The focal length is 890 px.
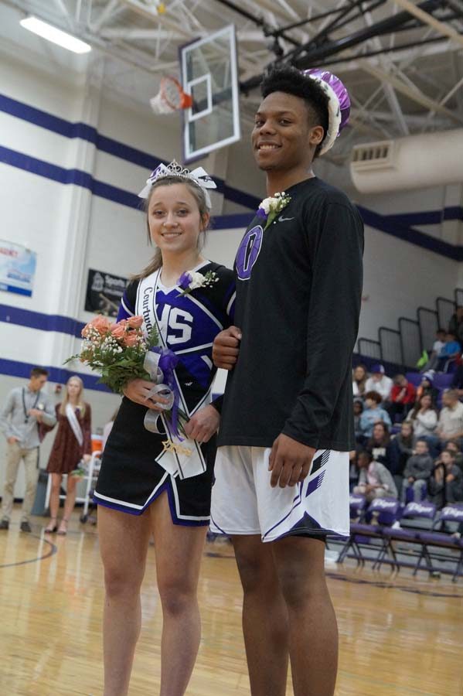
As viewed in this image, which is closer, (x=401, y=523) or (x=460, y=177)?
(x=401, y=523)

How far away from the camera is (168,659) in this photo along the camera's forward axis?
8.37 ft

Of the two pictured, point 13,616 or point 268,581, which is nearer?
point 268,581

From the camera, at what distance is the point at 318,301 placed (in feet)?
7.35

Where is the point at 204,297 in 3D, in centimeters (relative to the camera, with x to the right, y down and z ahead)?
(-8, -15, 274)

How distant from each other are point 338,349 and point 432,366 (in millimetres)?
15228

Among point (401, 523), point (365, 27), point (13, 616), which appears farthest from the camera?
point (365, 27)

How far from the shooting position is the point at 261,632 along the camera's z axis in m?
2.39

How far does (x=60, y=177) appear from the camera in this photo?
51.8 feet

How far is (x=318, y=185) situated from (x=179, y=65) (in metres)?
11.2

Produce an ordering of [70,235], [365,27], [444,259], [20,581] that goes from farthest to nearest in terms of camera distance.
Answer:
[444,259]
[70,235]
[365,27]
[20,581]

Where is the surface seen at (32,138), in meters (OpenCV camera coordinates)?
(-3.40, -3.57, 15.26)

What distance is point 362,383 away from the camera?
594 inches

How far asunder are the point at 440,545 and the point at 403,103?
11.0 metres

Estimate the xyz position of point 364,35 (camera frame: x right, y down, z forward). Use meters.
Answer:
(1.83, -4.30, 12.33)

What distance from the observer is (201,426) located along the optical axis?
2.61 meters

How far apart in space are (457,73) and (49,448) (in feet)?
32.7

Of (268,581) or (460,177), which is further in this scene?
(460,177)

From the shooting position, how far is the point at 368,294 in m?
17.3

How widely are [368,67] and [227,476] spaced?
12701mm

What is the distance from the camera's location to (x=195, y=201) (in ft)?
9.41

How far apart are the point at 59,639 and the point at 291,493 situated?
2.24m

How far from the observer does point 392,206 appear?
20484mm
